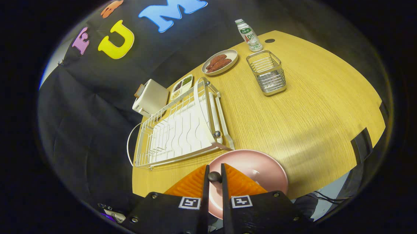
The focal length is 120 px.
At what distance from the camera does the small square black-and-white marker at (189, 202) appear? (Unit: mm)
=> The camera is 62 mm from the small square black-and-white marker at (189, 202).
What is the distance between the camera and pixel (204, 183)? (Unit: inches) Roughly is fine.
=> Close to 4 in.
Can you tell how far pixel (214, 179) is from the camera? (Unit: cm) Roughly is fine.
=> That's 11 cm.
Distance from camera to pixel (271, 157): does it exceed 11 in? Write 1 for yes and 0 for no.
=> 0
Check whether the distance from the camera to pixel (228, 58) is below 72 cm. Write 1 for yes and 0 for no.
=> 1
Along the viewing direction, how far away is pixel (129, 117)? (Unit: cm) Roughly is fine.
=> The depth is 103 cm.
